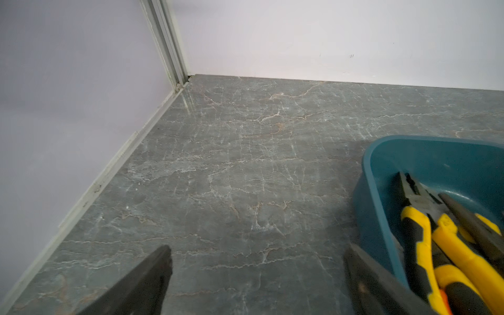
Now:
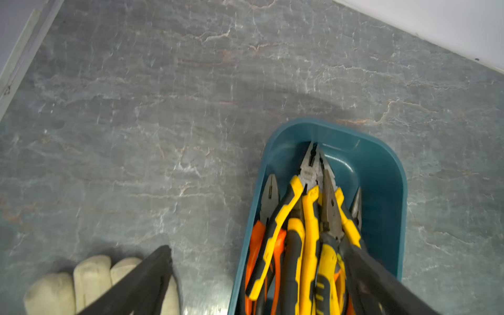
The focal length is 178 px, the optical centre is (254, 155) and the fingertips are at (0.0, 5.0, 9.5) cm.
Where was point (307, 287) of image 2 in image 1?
out of view
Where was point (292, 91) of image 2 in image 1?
[350, 140]
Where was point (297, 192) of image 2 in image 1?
[424, 224]
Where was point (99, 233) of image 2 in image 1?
out of view
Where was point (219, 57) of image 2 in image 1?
[275, 128]
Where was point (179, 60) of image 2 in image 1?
[243, 136]
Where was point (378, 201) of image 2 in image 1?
out of view
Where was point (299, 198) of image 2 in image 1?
[431, 235]
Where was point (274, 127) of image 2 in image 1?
[347, 172]
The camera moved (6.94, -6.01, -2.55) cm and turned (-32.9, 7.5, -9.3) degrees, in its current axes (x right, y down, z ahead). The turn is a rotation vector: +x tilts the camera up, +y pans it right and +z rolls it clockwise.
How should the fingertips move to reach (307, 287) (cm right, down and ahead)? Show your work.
In image 1: out of view, so can't triangulate
Depth by eye ~ 17.5 cm
Right of the camera ~ 5.2 cm
Down from the camera ~ 12.2 cm
From the fingertips = (right, down, depth) - fingertips = (5.2, 12.2, 17.5) - (0.0, 5.0, 9.5) = (5.2, 7.2, 8.0) cm
Is that point where the fingertips would close? no
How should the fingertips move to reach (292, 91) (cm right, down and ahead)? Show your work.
In image 1: (350, 140)
Lens distortion: small
Without the rotation = (350, 140) rotated by (32.9, -7.5, 9.3) degrees = (349, 42)
Disparity in x = 349 - 292 = 57 px
Pixels from centre = 349 - 254 = 95 px
Depth = (focal length * move right - pixels from centre * move ahead) / disparity = (178 * 6.94 - 95 * (-2.55)) / 57 = (1235.32 - (-242.25)) / 57 = 1477.57 / 57 = 25.9 cm
Right of the camera ~ 5.6 cm
Down from the camera ~ -8.7 cm
From the fingertips = (right, down, depth) - fingertips = (5.6, -8.7, 25.9) - (0.0, 5.0, 9.5) = (5.6, -13.7, 16.4) cm
Is that point where the fingertips would close? no
